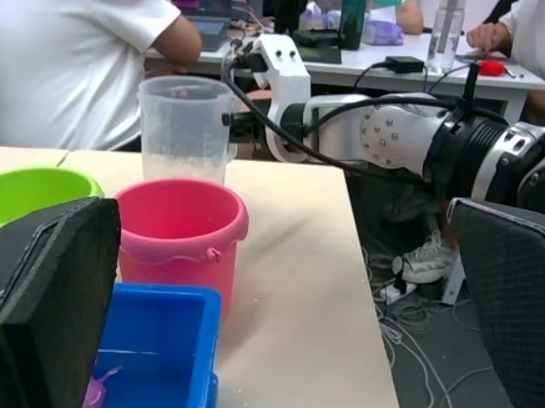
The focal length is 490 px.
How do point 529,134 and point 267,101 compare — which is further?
point 267,101

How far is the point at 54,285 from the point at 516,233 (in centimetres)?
7.0

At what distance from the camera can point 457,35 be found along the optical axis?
3.821 feet

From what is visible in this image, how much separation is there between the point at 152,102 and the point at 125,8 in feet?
1.88

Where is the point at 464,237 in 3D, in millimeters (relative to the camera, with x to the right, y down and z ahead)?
(37, 7, 97)

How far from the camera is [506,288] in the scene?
0.08 meters

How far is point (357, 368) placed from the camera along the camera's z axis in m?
0.37

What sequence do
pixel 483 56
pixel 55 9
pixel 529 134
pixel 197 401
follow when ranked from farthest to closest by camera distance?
1. pixel 483 56
2. pixel 55 9
3. pixel 529 134
4. pixel 197 401

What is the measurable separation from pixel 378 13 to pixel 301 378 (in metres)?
1.28

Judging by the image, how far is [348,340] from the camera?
397 millimetres

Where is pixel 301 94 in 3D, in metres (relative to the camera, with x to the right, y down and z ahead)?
(0.024, -0.093, 0.426)

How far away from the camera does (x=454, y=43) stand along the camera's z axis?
116.9 centimetres

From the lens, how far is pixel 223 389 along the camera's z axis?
1.130ft

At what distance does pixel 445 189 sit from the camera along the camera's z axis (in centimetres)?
36.0

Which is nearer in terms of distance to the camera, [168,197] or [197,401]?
[197,401]

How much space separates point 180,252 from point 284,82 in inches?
6.90

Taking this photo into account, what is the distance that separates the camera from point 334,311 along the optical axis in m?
0.42

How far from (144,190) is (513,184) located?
0.28 m

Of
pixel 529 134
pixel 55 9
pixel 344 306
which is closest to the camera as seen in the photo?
pixel 529 134

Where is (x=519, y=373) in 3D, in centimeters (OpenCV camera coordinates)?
(3.9, 2.7, 7.7)

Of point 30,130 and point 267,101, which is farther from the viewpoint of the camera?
point 30,130

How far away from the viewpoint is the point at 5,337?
0.183 ft

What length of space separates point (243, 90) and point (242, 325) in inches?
8.63
